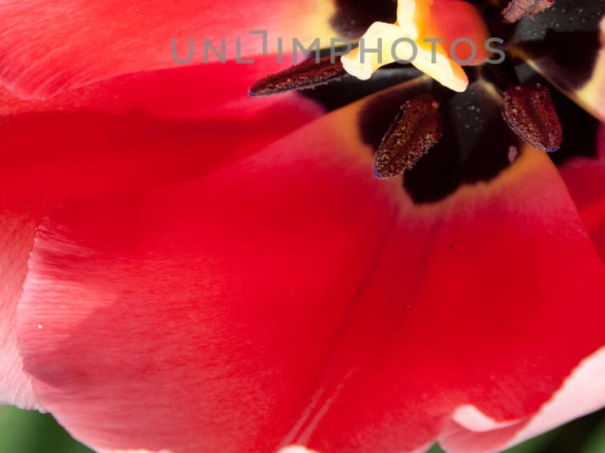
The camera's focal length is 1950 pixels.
Prompt: Determine whether the yellow stigma is positioned at a distance of less than 0.08 m from the camera. Write 1 for yes and 0 for no.
Response: 0

Prompt: i need the depth for the dark purple stamen at x=300, y=77
Use m.
Response: 0.166 m

Prompt: How far is the yellow stigma at x=422, y=35 away from the dark purple stamen at x=300, y=77? Use m.
Response: 0.015 m

Prompt: In this picture, how far from the camera is the pink petal at x=311, y=315? Use m.
Response: 0.158 m

